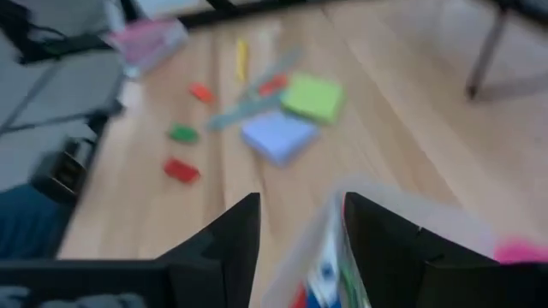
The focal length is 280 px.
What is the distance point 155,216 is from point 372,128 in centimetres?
28.1

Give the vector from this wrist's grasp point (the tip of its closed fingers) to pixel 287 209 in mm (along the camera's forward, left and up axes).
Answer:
(183, -2, -38)

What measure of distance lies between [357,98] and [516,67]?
23.2cm

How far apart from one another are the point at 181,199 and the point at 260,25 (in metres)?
0.445

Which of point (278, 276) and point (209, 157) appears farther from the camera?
point (209, 157)

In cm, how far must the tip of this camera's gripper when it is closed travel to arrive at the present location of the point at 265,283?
16.7

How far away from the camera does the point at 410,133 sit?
1.108 ft

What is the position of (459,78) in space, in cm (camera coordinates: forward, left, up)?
(39.3, -26.3, 11.0)

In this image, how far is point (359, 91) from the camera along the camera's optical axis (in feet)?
1.330

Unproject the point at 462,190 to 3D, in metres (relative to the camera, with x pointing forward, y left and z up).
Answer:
(0.278, -0.190, -0.035)

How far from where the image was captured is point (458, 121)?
1.116ft

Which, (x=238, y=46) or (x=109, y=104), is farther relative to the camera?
(x=238, y=46)

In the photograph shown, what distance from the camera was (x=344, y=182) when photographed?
0.304 m

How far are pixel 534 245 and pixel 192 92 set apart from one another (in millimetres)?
463

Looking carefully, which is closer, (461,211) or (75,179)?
(461,211)

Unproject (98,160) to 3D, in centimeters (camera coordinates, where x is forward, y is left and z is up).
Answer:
(38.3, 24.7, -0.7)

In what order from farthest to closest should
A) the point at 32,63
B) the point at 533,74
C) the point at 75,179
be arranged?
the point at 32,63, the point at 533,74, the point at 75,179

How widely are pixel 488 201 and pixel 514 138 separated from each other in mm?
102

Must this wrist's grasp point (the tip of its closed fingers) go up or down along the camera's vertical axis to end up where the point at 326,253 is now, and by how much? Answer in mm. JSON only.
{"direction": "down", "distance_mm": 67}

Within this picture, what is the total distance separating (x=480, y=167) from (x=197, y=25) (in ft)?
1.983

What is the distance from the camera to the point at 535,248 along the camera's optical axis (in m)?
0.232

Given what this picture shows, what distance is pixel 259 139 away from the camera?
1.128 feet

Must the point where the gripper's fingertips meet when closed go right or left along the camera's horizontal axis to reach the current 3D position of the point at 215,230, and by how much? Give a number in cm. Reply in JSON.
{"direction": "left", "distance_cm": 2.6}

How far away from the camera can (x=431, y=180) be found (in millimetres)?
290

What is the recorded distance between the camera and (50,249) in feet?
0.981

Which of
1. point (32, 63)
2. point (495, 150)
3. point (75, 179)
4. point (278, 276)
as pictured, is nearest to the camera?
point (278, 276)

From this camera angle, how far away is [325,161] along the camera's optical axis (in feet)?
1.075
